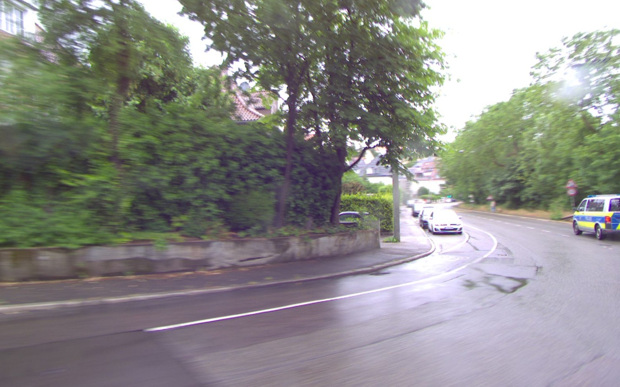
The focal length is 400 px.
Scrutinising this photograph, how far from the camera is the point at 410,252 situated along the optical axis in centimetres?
1461

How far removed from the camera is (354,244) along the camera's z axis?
47.4 ft

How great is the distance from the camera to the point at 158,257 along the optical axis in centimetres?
869

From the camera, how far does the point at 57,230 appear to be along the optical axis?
25.1 feet

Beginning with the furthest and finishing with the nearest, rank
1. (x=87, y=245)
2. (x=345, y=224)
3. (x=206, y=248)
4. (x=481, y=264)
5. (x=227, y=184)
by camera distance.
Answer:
(x=345, y=224), (x=481, y=264), (x=227, y=184), (x=206, y=248), (x=87, y=245)

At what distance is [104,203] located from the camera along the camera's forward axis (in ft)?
26.7

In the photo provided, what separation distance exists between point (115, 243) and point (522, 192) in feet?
163

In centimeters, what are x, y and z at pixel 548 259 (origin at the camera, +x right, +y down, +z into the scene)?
(731, 197, 1281)

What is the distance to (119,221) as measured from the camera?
8538 mm

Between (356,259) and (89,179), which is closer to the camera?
(89,179)

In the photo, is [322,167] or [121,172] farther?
[322,167]

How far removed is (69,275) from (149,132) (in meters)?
3.50

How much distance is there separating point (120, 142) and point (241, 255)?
3.96m

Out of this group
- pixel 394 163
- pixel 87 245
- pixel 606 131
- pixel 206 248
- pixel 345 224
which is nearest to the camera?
pixel 87 245

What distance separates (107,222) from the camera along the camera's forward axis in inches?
327

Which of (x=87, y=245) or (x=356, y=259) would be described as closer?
(x=87, y=245)

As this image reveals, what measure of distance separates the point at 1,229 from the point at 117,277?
7.43 ft

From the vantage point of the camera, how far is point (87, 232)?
26.3 feet

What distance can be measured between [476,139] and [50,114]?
54769mm

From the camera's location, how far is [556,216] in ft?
109

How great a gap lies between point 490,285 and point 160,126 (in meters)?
8.12

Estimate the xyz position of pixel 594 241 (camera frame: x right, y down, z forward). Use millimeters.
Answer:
(12500, 2068, 18537)

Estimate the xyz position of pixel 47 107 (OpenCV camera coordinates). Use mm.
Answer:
(-5646, -1768, 8382)
